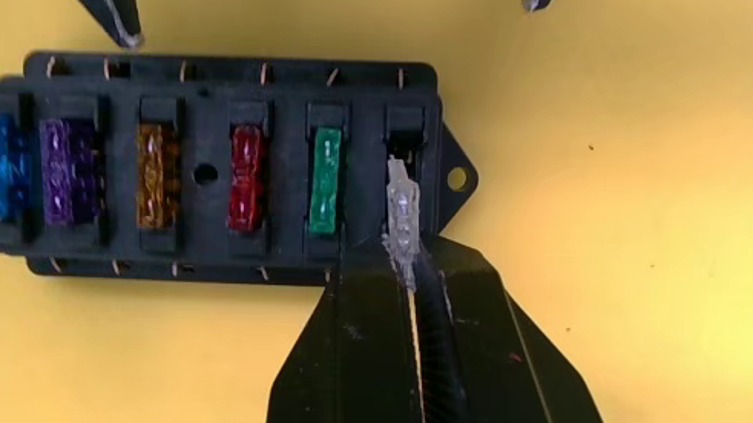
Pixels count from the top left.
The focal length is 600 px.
1. Measure longest side of the purple fuse at pixel <69, 157>. (Unit: centimetres)
2.1
